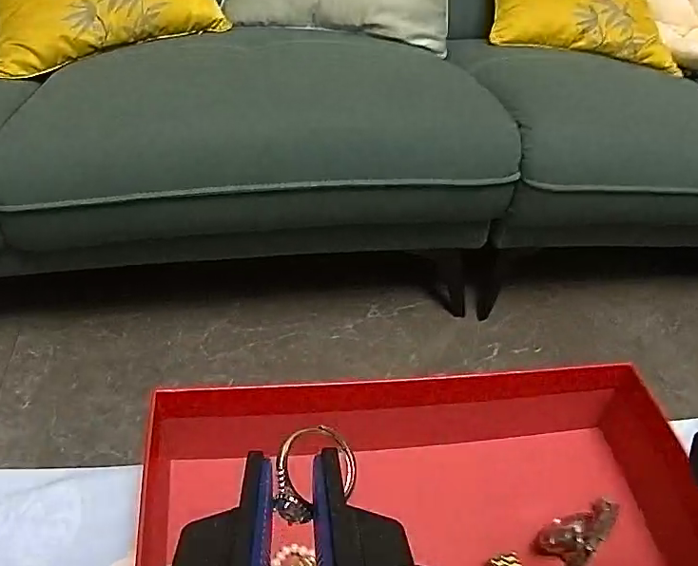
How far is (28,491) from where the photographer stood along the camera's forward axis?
24.0 centimetres

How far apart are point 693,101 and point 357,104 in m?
0.655

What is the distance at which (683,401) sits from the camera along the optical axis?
870 mm

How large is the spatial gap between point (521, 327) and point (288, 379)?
418mm

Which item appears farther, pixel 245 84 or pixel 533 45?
pixel 533 45

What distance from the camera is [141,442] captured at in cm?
73.5

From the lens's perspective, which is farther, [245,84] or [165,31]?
[165,31]

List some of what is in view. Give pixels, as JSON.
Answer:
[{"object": "silver ring", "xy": [314, 448]}]

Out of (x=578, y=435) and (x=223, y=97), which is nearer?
(x=578, y=435)

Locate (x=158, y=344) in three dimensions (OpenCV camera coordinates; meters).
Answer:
(-0.299, 0.095, 0.891)

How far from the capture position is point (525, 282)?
3.617 ft

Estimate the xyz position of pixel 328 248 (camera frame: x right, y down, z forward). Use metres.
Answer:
(-0.027, -0.047, 0.800)

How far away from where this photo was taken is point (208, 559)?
0.274 feet

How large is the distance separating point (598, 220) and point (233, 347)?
59.4 cm

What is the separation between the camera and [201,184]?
0.677 m

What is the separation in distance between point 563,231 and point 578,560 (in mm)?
696

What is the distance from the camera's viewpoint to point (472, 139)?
75.4 cm

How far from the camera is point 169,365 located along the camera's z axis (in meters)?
0.858
